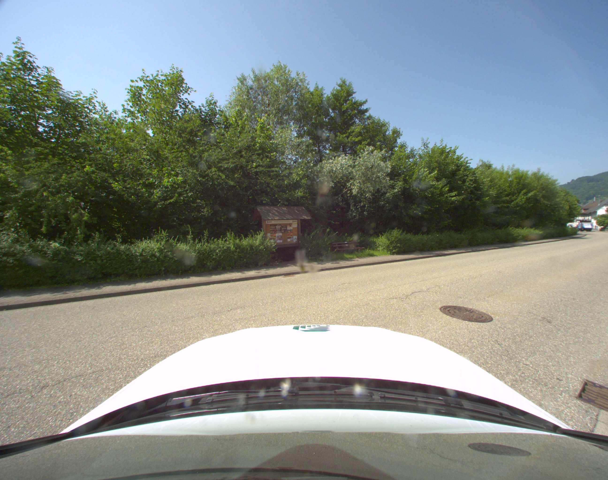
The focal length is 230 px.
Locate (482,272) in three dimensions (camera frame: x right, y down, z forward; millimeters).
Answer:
(5999, 1169, 7838)

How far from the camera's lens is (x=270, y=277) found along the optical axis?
7.84m

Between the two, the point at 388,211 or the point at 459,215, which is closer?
the point at 388,211

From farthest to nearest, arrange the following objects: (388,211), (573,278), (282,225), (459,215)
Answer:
(459,215) → (388,211) → (282,225) → (573,278)

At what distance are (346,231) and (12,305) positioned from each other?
51.1ft

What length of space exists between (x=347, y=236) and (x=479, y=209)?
44.6 feet

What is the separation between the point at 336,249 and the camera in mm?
13330

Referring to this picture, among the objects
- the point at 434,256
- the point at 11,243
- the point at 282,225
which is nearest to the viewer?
the point at 11,243

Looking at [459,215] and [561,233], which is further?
[561,233]

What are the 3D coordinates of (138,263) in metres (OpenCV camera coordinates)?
(-5.30, 0.77, 7.10)

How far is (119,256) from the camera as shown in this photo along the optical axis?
6870mm

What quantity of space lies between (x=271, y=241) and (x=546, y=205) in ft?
139

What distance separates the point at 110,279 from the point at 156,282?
1366mm

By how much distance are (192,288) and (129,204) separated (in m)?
4.86

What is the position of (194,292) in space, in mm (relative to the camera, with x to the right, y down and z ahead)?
(-2924, 1378, 5847)

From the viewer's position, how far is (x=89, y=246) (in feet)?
22.2

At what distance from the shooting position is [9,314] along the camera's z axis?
14.4ft

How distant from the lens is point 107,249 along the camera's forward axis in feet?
22.5

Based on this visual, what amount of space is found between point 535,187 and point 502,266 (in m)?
30.4

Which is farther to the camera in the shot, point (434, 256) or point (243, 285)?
point (434, 256)

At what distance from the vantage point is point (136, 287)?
6235mm

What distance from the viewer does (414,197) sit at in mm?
15782

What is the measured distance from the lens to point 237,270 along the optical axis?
28.4ft
